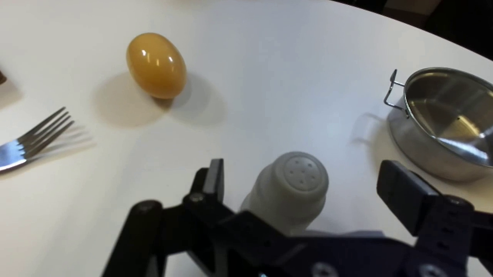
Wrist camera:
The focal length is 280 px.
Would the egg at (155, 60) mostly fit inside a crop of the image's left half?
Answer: yes
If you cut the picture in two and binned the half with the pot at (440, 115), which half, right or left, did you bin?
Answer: right
